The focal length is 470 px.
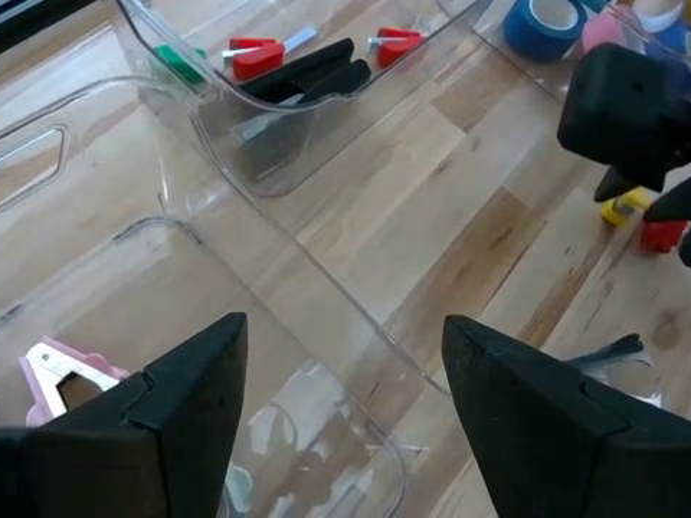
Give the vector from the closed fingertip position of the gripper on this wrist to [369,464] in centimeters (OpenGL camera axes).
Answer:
(1.3, -9.8, -15.8)

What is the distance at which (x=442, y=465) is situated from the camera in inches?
10.94

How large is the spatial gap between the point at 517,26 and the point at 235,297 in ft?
1.088

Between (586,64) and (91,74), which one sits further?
(91,74)

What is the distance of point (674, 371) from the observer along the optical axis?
0.339 metres

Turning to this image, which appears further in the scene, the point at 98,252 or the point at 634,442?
the point at 98,252

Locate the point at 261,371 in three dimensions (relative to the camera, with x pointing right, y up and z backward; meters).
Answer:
(-0.050, -0.067, -0.273)

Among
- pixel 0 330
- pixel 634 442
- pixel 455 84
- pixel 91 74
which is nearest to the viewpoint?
pixel 634 442

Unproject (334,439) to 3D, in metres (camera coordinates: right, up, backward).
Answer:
(-0.007, -0.105, -0.269)

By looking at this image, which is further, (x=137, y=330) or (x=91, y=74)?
(x=91, y=74)

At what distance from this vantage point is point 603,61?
260 mm

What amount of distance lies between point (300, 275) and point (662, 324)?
10.39 inches

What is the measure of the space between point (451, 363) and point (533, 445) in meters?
0.030

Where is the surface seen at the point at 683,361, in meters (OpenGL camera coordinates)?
(0.235, -0.072, -0.343)

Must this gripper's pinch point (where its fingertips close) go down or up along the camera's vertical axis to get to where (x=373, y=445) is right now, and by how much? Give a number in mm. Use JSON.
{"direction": "down", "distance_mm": 89}

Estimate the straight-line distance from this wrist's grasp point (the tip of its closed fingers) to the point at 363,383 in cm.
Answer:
18.4

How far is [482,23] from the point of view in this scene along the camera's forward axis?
1.402 feet

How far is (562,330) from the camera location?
33.1cm

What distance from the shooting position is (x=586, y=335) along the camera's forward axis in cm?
33.3

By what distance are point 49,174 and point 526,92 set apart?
37.4cm

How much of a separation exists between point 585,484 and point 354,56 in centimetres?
37.2

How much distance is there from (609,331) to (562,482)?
1.019ft

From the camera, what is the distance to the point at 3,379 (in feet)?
0.779

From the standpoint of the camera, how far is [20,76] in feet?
1.003

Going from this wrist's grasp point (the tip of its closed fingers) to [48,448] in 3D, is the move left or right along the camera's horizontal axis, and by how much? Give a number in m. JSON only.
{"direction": "left", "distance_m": 0.024}

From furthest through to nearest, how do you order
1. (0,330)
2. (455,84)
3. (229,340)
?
(455,84) → (0,330) → (229,340)

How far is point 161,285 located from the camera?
27.7 cm
